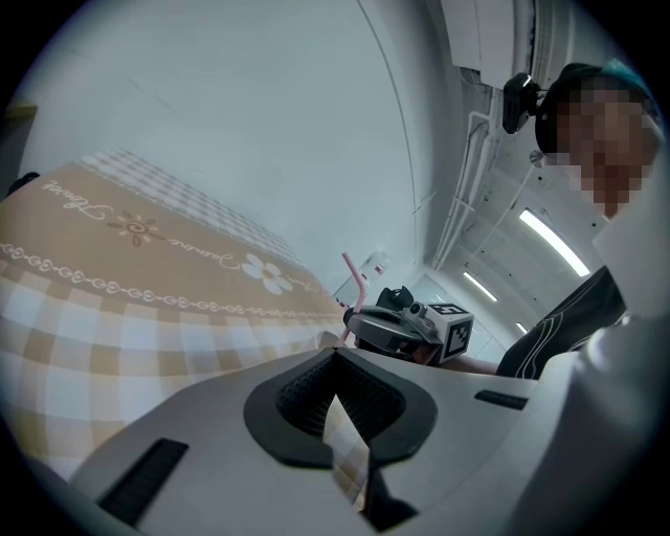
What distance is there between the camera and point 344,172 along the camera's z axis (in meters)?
1.020

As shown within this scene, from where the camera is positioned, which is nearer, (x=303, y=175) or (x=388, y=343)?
(x=388, y=343)

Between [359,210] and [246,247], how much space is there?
44.74 inches

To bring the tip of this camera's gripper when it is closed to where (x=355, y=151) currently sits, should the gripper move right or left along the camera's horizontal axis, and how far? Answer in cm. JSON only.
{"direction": "right", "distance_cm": 13.2}

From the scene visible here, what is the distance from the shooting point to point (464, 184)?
157.6 cm

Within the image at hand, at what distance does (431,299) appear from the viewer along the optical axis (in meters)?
4.499

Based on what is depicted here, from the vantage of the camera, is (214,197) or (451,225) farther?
(451,225)

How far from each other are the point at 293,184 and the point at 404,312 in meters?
0.918

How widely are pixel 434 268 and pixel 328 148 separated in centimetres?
500.2

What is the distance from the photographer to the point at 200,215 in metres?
0.399

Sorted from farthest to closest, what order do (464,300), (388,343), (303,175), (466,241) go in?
(464,300)
(466,241)
(303,175)
(388,343)

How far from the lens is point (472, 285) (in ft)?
13.223

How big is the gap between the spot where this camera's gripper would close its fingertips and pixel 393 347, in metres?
0.102

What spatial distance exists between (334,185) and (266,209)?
1.664 ft

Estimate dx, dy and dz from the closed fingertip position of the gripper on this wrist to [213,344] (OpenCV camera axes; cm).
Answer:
(-17.3, 5.0, 6.0)

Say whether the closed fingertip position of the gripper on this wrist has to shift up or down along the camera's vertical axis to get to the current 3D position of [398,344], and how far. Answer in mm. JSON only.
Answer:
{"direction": "down", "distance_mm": 41}

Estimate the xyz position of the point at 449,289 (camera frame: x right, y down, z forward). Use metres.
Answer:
(3.602, 0.660, 4.331)

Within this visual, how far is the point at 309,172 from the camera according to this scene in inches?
34.19

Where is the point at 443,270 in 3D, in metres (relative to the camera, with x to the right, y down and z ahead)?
(3.507, 0.067, 4.553)

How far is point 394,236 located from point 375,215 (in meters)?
0.749

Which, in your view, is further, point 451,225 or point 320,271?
point 451,225

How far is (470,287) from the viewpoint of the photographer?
4.051 metres

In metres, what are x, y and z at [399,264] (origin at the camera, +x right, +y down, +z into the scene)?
(1.335, -0.088, 3.156)

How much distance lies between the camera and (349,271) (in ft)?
6.630

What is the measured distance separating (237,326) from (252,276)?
0.590 feet

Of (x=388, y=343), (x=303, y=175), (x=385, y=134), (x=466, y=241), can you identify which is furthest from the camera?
(x=466, y=241)

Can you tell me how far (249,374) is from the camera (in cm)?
6.8
